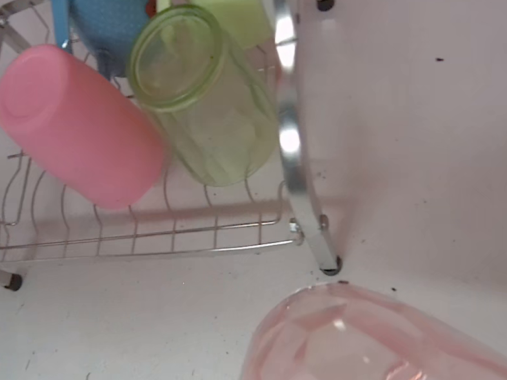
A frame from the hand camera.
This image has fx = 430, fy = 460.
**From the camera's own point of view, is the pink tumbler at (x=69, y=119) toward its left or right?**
Left.

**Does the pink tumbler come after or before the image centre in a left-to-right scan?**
Before.

